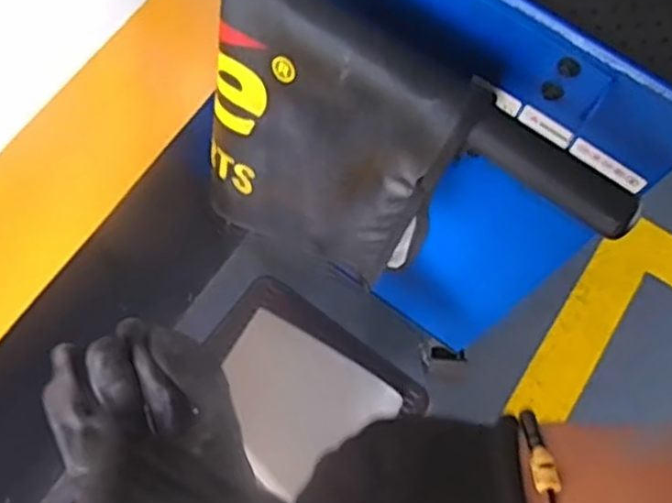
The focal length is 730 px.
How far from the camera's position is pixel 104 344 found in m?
0.37

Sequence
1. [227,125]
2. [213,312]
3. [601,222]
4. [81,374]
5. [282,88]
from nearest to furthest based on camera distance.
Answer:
1. [81,374]
2. [601,222]
3. [282,88]
4. [227,125]
5. [213,312]

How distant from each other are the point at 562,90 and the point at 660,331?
1037 millimetres

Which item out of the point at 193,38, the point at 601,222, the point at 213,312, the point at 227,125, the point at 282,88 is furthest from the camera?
the point at 213,312

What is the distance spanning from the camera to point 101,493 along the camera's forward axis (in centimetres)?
33.4

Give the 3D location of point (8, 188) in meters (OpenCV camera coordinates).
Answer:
(-0.364, -0.070, 0.794)

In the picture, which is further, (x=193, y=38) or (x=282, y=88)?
(x=193, y=38)

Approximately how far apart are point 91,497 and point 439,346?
1.00m

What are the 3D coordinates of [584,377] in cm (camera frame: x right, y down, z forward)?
(47.2, 24.1, 141.6)

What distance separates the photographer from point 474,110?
1.781 feet

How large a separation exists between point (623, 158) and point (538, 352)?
888 millimetres

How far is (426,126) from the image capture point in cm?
55.6

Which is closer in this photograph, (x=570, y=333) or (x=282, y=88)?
(x=282, y=88)

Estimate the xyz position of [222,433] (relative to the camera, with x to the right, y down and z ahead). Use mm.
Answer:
(-61, 98, 390)

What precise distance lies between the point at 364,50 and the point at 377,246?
0.22 m

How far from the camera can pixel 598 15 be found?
1.778ft

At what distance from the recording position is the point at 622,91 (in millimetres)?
547

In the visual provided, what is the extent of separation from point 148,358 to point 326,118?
292 mm

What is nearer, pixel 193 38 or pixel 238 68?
pixel 238 68

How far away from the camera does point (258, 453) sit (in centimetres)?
88.6

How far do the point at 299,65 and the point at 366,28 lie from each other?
0.214 feet

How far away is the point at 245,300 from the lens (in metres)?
1.01

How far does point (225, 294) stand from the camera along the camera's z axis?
1.39 metres
